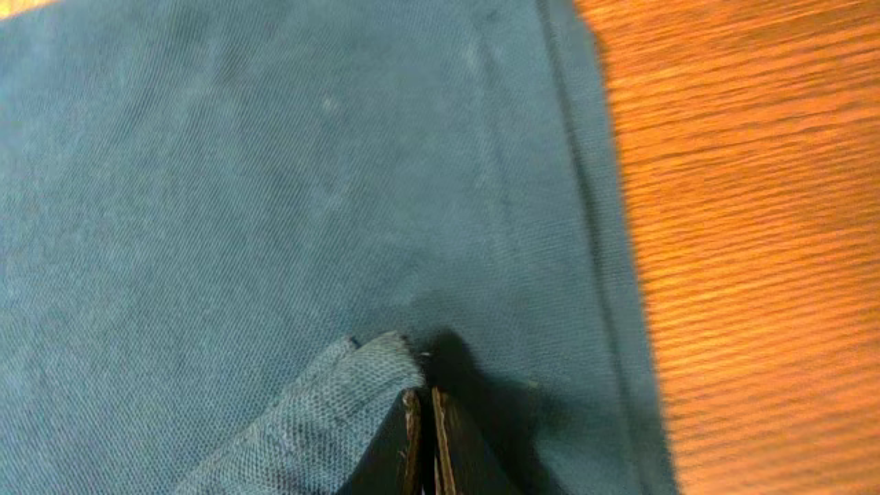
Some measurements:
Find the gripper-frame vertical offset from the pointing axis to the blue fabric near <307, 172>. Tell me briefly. Shift 3.7 cm up.
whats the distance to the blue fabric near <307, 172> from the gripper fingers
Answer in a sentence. The distance separating the blue fabric near <307, 172> from the fingertips is 7.4 cm.
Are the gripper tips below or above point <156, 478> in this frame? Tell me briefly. In the frame, the gripper tips are above point <156, 478>.
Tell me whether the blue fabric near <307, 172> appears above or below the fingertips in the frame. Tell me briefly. In the frame, the blue fabric near <307, 172> is above the fingertips.
